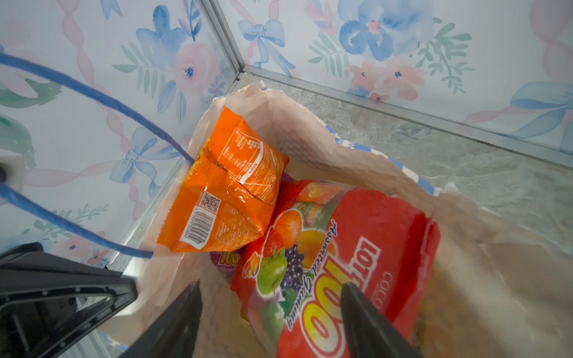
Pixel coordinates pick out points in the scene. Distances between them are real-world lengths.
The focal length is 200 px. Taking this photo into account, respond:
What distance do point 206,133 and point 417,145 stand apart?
0.41m

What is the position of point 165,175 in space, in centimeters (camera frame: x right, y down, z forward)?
(-31.9, -1.0, 59.2)

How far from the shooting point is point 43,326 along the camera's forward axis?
13.2 cm

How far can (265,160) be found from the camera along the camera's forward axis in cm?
16.7

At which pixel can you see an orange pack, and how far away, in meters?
(229, 198), 0.166 meters

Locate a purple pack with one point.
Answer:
(226, 258)

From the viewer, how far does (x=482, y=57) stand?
1.003ft

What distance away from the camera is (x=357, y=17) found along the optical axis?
0.36 metres

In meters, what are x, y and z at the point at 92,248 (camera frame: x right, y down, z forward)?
(-0.456, 0.162, 0.504)

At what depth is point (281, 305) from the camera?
0.466ft

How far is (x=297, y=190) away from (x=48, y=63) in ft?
1.52

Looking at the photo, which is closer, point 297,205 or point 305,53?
point 297,205

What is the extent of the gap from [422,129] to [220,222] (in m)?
0.44

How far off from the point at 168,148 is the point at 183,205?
1.612 ft

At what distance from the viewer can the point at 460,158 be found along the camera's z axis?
36.6 centimetres

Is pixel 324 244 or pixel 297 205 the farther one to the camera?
pixel 297 205

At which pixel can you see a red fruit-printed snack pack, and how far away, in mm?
(356,235), 129 mm

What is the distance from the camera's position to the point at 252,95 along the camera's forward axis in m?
0.18

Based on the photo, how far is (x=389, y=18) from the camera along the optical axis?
331 mm
